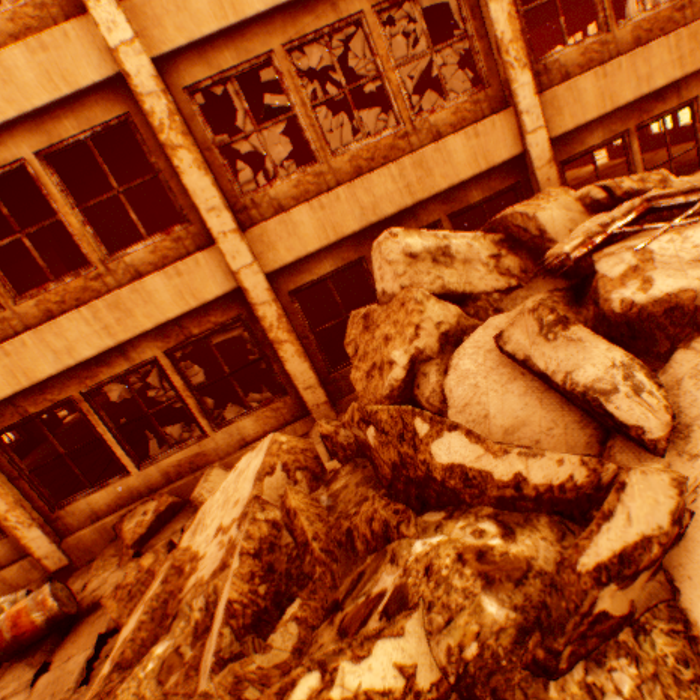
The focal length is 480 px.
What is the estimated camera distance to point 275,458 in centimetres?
511

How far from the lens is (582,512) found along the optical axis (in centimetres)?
321

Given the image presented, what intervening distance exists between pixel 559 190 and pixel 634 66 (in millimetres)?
2869

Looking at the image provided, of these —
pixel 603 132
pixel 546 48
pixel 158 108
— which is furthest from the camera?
pixel 546 48

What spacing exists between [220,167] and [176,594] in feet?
18.7

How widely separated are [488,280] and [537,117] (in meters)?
3.15

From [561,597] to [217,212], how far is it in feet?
21.8

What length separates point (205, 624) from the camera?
13.5ft

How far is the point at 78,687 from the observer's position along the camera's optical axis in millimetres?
5136

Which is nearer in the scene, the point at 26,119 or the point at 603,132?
the point at 26,119

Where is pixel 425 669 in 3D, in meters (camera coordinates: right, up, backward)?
(0.44, -1.87, -2.61)

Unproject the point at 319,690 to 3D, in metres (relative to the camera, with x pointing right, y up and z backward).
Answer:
(-0.16, -1.82, -2.43)

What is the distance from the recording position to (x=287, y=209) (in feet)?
25.1

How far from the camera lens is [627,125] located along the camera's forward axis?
8129 millimetres

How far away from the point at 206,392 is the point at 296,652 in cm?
1095

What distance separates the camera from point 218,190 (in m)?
7.29

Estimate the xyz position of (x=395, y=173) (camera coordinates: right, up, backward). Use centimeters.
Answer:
(74, 267, -764)

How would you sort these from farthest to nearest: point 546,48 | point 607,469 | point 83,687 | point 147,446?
point 546,48, point 147,446, point 83,687, point 607,469

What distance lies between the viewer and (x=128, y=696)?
389 cm

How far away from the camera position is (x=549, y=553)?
289 cm

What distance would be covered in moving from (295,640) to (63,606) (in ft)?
15.3

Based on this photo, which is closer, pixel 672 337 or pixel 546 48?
pixel 672 337

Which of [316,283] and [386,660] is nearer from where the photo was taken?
[386,660]
